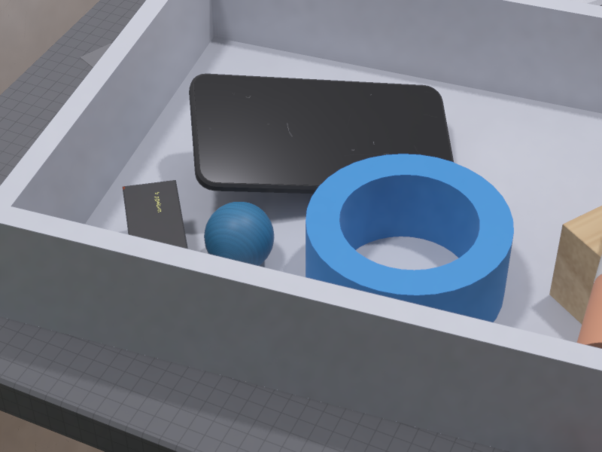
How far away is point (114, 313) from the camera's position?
26.11 inches

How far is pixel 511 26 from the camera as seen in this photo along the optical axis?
2.646ft

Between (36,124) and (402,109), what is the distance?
241mm

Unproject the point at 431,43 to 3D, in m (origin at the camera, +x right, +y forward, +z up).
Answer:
(0.087, 0.835, 0.121)

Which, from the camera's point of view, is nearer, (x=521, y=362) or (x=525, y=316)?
(x=521, y=362)

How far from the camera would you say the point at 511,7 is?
0.80 meters

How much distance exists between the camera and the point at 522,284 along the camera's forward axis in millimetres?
712

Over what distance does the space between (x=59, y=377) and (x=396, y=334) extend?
0.19 metres

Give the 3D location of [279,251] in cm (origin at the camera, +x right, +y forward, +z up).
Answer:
(-1.3, 73.3, -1.5)

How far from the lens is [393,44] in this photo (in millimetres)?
846

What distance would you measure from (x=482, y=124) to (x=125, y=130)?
23.1cm

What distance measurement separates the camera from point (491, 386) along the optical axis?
60.3 cm

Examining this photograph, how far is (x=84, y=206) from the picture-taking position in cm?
74.4

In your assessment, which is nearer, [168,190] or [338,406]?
[338,406]

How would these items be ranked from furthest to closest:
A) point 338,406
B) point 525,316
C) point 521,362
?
point 525,316, point 338,406, point 521,362

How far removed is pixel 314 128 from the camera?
2.485 ft

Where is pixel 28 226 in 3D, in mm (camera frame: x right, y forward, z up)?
(-139, 643, 0)

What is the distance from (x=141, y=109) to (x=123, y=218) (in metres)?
0.08

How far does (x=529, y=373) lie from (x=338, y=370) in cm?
9.9

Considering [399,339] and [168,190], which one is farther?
[168,190]

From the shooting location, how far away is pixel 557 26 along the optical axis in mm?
795

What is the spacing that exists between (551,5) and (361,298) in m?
0.28

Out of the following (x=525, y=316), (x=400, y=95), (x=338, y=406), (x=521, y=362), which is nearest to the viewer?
(x=521, y=362)
